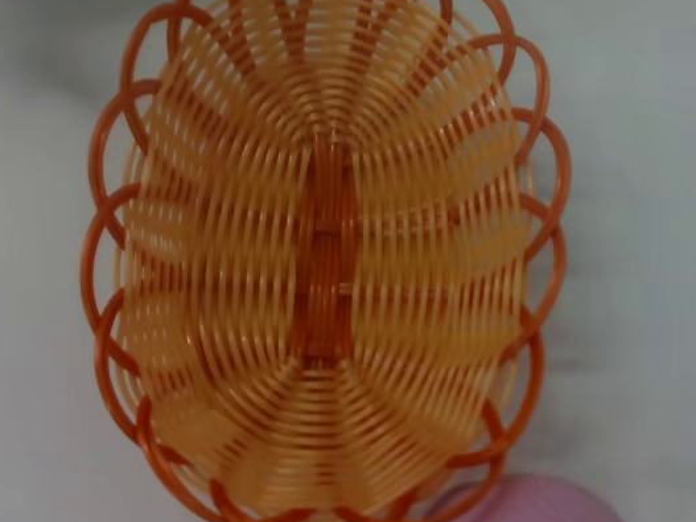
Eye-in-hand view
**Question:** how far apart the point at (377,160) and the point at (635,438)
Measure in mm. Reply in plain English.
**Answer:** Around 117 millimeters.

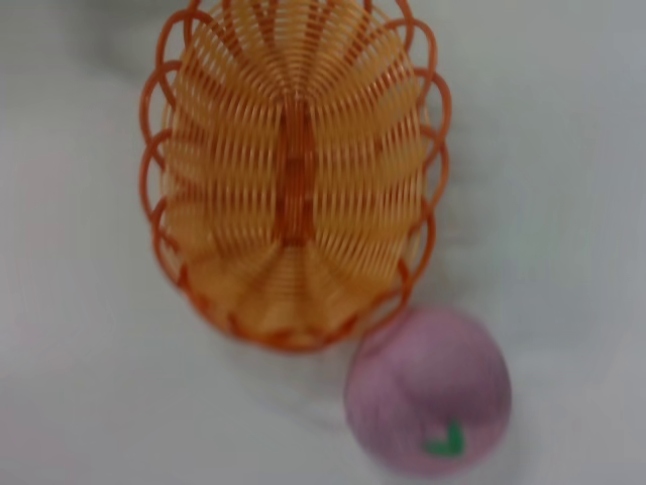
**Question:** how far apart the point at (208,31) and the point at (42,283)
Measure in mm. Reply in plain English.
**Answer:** Around 135 millimeters.

